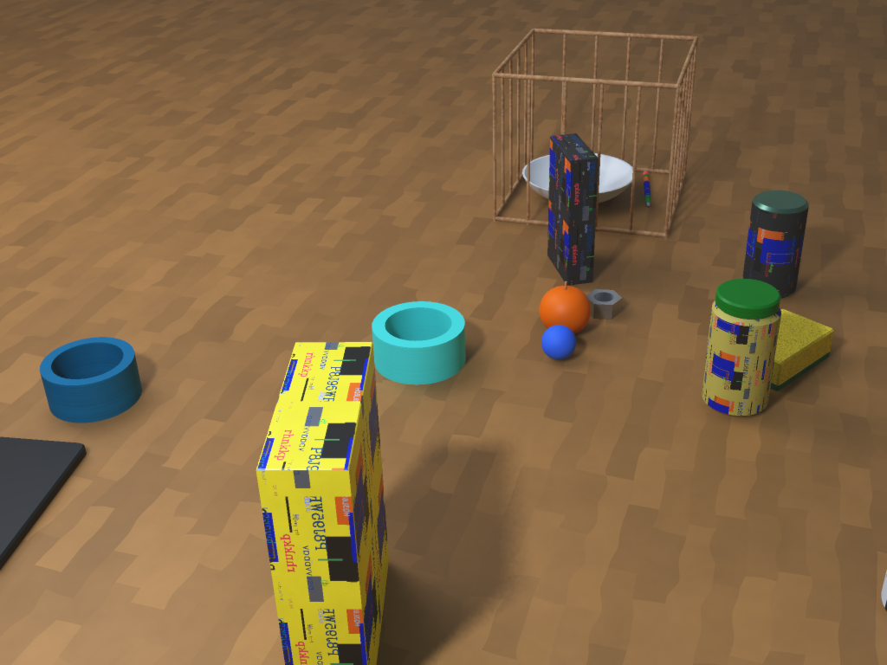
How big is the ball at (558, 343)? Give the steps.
Actual span ≈ 3.9 cm
Edge pixels: (558, 325), (558, 359)
Apparent span = 359 - 325 = 34 px
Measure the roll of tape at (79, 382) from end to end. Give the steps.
Actual span ≈ 9.6 cm
Edge pixels: (45, 391), (137, 368)
Apparent span = √((137 - 45)² + (391 - 368)²) = 95 px
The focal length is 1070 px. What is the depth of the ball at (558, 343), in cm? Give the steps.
Depth = focal length × actual span / apparent span = 1070 × 3.9 / 34 = 122.7 cm
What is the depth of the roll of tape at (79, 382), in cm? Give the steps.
Depth = focal length × actual span / apparent span = 1070 × 9.6 / 95 = 108.1 cm
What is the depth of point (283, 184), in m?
1.70
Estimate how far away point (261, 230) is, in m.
1.55
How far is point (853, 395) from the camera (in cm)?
114.1
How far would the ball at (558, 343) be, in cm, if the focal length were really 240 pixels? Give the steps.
Depth = focal length × actual span / apparent span = 240 × 3.9 / 34 = 27.5 cm
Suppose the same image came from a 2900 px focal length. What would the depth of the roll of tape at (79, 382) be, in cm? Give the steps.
Depth = focal length × actual span / apparent span = 2900 × 9.6 / 95 = 293.1 cm
